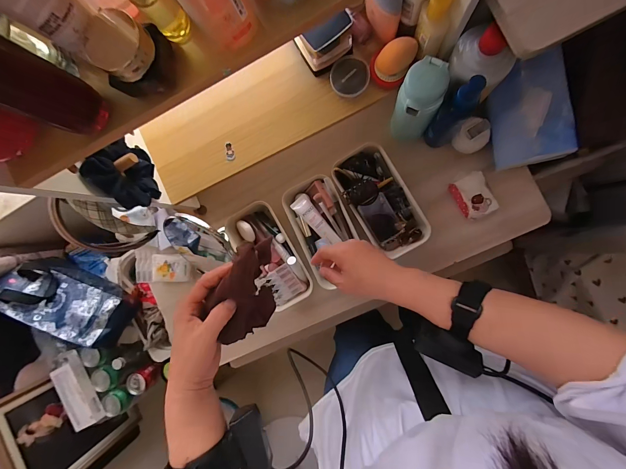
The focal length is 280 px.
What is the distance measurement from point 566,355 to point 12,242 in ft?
3.723

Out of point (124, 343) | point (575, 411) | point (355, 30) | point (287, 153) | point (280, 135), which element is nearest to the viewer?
point (575, 411)

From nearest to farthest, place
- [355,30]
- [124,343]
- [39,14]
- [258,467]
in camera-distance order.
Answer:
[39,14], [258,467], [355,30], [124,343]

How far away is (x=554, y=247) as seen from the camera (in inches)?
31.18

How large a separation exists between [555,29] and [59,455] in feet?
3.991

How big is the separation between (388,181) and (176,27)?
0.366m

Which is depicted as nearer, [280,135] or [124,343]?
[280,135]

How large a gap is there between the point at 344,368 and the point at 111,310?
56.0cm

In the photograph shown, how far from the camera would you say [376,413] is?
0.363m

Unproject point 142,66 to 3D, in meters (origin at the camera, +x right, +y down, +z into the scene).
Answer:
(-0.129, -0.127, 0.215)

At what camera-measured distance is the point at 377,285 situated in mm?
349

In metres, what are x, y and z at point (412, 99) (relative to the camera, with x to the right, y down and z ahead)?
(0.131, -0.177, 0.371)

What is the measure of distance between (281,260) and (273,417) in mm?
897

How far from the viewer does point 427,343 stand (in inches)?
12.82

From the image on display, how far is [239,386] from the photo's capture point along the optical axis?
112.2 centimetres

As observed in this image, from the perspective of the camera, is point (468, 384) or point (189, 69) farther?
point (468, 384)

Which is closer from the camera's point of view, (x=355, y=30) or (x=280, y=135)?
(x=355, y=30)

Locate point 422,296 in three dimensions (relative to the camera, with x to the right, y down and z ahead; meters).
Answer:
(0.124, 0.071, 0.321)

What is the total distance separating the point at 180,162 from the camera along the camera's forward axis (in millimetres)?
491

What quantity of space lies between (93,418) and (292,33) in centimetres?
92.9

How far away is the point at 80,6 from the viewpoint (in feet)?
0.675

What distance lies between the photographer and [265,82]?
0.490 metres

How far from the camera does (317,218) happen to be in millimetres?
506
